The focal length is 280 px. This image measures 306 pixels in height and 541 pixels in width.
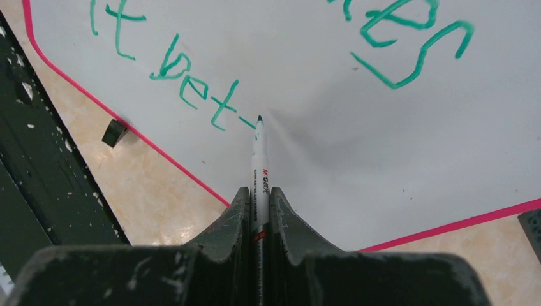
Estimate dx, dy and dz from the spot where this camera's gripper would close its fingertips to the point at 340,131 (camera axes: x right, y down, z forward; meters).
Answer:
(0.049, -0.036, 0.029)

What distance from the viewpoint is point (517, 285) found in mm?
383

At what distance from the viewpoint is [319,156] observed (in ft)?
0.650

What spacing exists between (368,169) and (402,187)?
26 millimetres

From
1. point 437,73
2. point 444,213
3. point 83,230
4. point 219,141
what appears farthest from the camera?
point 83,230

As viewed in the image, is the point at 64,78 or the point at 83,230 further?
the point at 83,230

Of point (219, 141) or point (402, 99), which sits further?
point (219, 141)

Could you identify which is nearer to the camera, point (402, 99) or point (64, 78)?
point (402, 99)

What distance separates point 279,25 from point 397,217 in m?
0.158

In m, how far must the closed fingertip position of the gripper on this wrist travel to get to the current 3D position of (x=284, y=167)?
0.074

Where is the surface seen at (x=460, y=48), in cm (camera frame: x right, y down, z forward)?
(8.7, -4.9, 12.4)

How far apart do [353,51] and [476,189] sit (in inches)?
4.47

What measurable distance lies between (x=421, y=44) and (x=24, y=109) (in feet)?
1.162

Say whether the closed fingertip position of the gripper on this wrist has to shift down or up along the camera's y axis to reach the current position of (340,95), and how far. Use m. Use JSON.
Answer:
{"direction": "up", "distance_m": 0.055}

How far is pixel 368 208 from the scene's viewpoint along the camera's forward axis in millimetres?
212

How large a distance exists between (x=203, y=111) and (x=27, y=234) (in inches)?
9.55

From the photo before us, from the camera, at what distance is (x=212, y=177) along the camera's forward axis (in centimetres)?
27.0

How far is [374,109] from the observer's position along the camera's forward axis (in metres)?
0.159

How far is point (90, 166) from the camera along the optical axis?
11.52 inches

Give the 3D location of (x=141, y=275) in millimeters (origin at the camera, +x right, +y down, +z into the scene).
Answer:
(-15, 14, 31)

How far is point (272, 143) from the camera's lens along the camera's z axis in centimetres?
20.8

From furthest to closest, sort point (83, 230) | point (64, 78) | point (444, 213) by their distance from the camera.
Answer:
point (83, 230) → point (64, 78) → point (444, 213)

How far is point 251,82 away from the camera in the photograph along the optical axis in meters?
0.180

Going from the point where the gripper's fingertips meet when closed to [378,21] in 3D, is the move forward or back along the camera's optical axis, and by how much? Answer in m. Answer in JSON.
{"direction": "back", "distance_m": 0.019}

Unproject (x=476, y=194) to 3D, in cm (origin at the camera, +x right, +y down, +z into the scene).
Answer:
(12.8, 2.5, 16.9)

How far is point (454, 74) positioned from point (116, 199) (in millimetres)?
320

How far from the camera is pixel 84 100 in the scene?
28.5 cm
